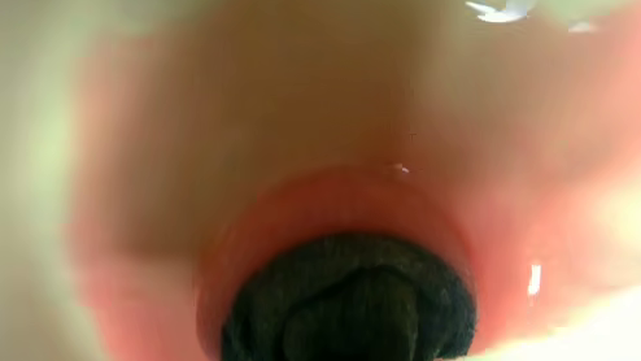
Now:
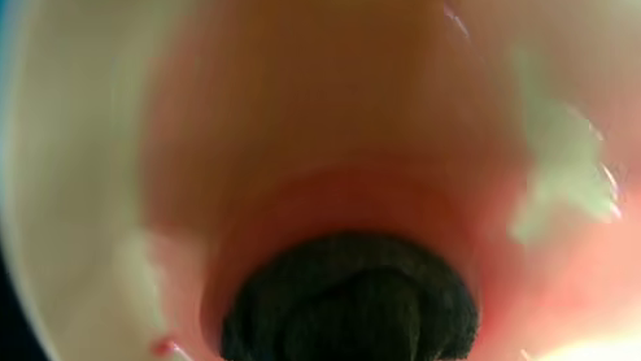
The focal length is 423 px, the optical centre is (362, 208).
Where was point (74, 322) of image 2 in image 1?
out of view
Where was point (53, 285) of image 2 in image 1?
out of view
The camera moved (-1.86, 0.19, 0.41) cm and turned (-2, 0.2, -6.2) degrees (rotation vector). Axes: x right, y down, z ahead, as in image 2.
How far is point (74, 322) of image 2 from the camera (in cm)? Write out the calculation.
Match in image 1: out of view, so can't triangulate
Depth by eye ~ 8.6 cm
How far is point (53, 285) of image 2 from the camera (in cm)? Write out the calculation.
Match in image 1: out of view, so can't triangulate
Depth by eye ~ 8.2 cm
